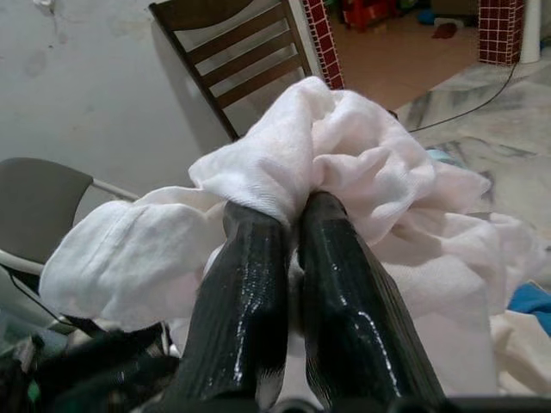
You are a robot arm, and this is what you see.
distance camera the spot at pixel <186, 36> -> ~92.6 cm.
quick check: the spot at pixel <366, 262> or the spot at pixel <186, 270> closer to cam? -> The spot at pixel <366, 262>.
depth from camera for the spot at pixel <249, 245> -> ~6.6 cm.
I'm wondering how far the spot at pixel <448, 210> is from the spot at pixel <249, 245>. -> ~9.3 cm.
